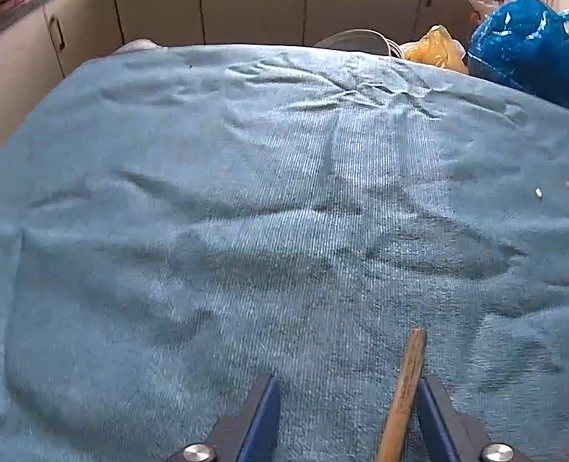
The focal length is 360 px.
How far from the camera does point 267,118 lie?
221mm

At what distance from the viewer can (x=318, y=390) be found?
119 millimetres

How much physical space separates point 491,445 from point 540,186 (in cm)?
18.6

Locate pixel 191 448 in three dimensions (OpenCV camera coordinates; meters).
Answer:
(-0.026, 0.053, 0.077)

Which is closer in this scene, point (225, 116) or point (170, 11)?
point (225, 116)

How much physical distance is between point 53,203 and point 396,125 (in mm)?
218

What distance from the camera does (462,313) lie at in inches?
5.32

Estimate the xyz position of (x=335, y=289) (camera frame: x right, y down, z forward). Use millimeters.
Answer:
(21, 24, 145)

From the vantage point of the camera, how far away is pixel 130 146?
21.2cm

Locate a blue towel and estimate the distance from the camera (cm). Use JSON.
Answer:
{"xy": [295, 193], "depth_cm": 17.9}

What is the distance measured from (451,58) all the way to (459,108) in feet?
1.291

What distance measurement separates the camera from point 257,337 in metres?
0.134

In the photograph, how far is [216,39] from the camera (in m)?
1.187

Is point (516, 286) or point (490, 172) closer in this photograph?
point (516, 286)

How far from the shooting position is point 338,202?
17.4cm

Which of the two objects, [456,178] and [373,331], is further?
[456,178]

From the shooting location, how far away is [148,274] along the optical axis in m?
0.153

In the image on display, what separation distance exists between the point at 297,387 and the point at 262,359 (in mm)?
17
